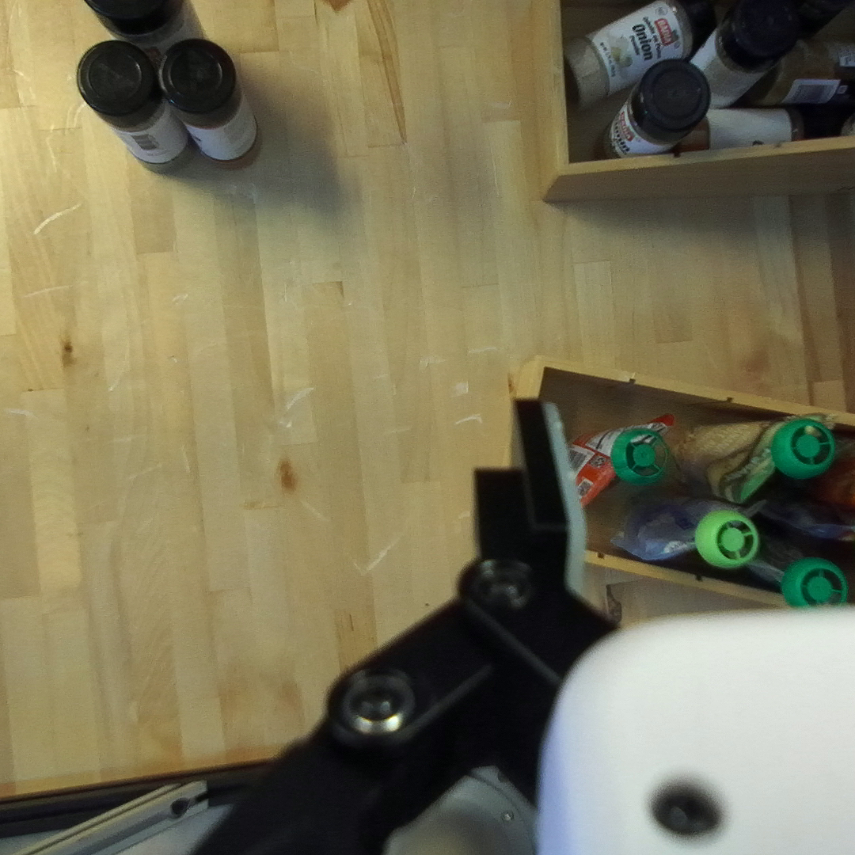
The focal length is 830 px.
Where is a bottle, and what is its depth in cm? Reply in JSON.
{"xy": [117, 75], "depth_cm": 47.9}
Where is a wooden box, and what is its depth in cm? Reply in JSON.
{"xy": [645, 179], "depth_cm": 56.5}
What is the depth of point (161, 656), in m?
0.580
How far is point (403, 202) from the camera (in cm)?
60.1
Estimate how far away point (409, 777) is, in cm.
10.2
